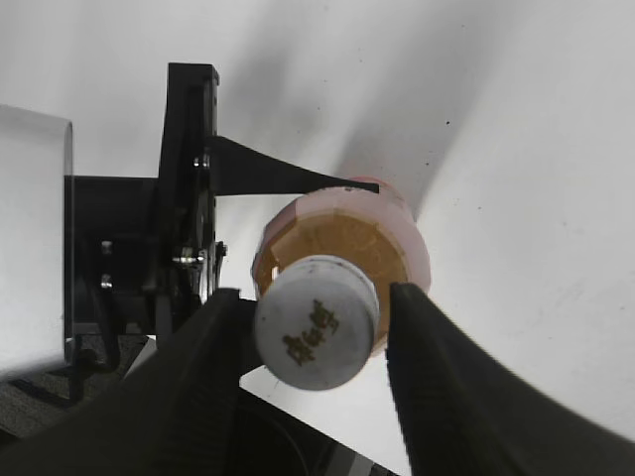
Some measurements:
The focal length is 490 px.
**Question:** Work out how the tool tip must move in its own frame to touch the bottle located at (310, 290). [cm] A rough figure will do.
**Answer:** 0 to the left, then 1 up, then 0 back

**Question:** depth of the cap located at (316, 322)
[cm] A rough figure will do. Just the number.
**Answer:** 12

